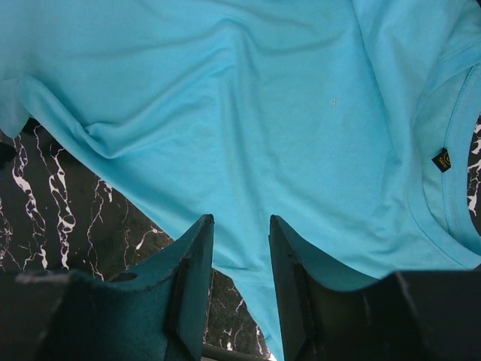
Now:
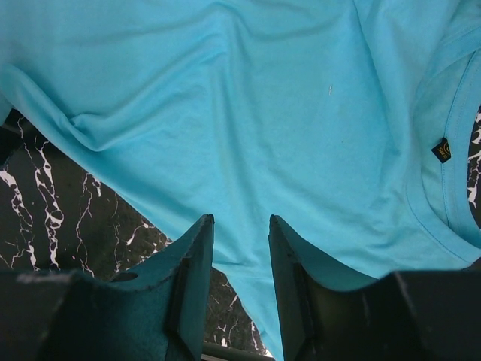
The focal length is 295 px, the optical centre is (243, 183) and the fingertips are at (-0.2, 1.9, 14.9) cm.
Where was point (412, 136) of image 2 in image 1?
[413, 146]
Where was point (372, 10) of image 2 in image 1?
[374, 27]
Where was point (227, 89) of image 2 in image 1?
[235, 99]
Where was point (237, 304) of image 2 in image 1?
[242, 309]
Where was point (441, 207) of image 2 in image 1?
[442, 214]
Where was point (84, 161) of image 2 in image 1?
[97, 167]
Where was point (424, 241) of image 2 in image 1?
[425, 247]
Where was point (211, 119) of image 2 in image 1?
[220, 128]
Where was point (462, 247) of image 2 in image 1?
[463, 253]
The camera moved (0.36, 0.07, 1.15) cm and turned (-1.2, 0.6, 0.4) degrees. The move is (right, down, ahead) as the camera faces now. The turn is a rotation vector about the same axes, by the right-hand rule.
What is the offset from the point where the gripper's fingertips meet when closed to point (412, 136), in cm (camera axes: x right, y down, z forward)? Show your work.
In image 1: (413, 146)
Lens distortion: small
With the camera's turn undone = (413, 146) rotated by (1.2, -0.6, -0.4) degrees = (409, 139)
Shift in x = 409 − 412 = -3 px, too small to triangulate
Depth by eye ≈ 24.8 cm
Right of the camera ≈ 14.4 cm
Down from the camera ≈ -4.0 cm
Offset = (right, down, depth) − fingertips = (14.4, -4.0, 24.8) − (-0.2, 1.9, 14.9) = (14.6, -5.9, 9.9) cm
Would the fingertips close on that exact spot? no
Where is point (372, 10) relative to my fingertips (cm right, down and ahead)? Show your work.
In image 1: (374, 27)
Lens distortion: small, but the shift is too small to rely on once the turn is undone
Depth by eye ≈ 22.8 cm
Right of the camera ≈ 10.1 cm
Down from the camera ≈ -13.5 cm
Offset = (right, down, depth) − fingertips = (10.1, -13.5, 22.8) − (-0.2, 1.9, 14.9) = (10.3, -15.4, 7.9) cm
Would the fingertips close on that exact spot? no
